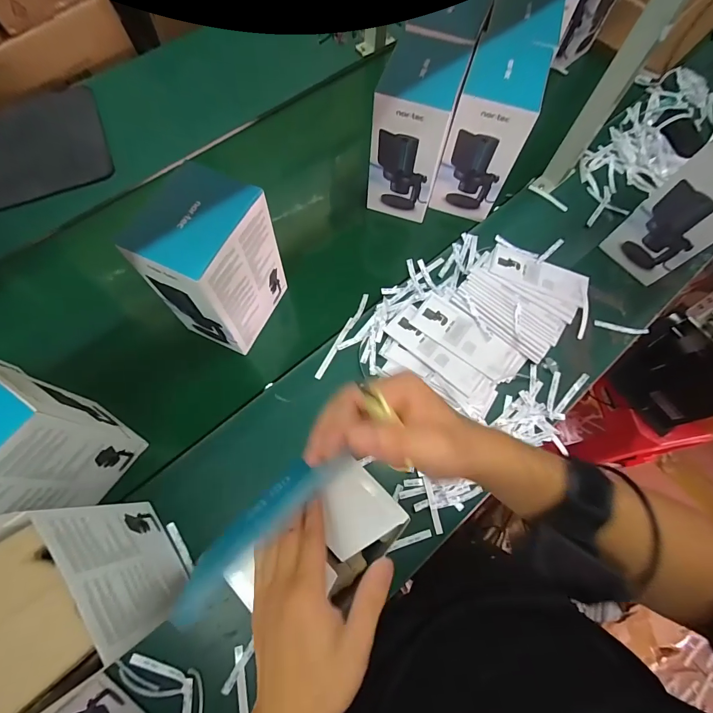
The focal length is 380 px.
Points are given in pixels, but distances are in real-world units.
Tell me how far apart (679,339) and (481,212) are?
0.486 m

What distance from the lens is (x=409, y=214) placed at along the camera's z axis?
737 mm

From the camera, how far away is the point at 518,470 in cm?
26.3

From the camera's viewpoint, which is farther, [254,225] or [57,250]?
[57,250]

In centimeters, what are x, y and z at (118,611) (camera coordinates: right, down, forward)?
(-21.8, 23.4, 34.8)

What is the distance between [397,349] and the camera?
0.642 metres

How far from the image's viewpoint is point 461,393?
2.005 ft

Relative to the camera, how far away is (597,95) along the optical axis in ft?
2.027

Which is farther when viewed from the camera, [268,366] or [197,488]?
[268,366]

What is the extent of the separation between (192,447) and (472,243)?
606 mm

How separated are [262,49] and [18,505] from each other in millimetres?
1246

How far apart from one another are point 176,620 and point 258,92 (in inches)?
50.85

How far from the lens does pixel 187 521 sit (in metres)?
0.553

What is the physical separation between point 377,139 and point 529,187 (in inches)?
14.51

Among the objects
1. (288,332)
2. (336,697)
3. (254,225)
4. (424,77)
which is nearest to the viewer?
(336,697)

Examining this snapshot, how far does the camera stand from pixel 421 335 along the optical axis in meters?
0.652

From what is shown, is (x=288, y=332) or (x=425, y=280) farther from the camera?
(x=288, y=332)

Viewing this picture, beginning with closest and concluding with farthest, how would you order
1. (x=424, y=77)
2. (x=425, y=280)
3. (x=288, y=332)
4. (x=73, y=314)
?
(x=424, y=77)
(x=425, y=280)
(x=288, y=332)
(x=73, y=314)

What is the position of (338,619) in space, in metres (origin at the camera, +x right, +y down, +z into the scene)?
(-0.012, 0.183, 0.264)

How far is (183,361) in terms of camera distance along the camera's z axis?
697 millimetres

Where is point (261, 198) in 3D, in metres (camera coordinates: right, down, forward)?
(-0.120, -0.200, 0.480)

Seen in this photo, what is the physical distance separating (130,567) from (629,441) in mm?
1056

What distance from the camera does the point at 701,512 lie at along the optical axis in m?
1.326
